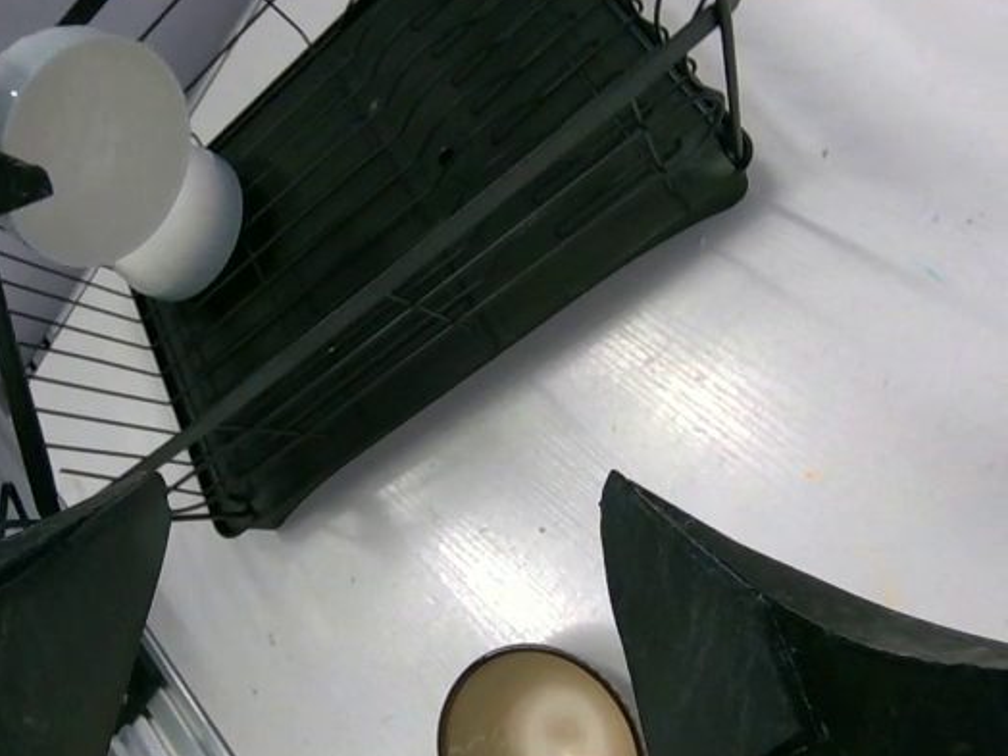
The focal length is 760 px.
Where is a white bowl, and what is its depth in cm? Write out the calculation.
Pixel: (77, 100)
Edges: (42, 31), (128, 251)
Apparent size = sqrt((128 - 42)^2 + (251 - 31)^2) = 236 px
True size: about 11.6 cm
Depth = focal length * true size / apparent size = 760 * 11.6 / 236 = 37.4 cm
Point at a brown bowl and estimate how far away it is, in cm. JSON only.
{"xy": [539, 745], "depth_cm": 43.6}
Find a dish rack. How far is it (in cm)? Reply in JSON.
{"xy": [501, 126], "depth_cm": 50.5}
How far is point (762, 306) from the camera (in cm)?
42.7
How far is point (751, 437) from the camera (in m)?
0.418
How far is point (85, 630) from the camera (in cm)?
11.2
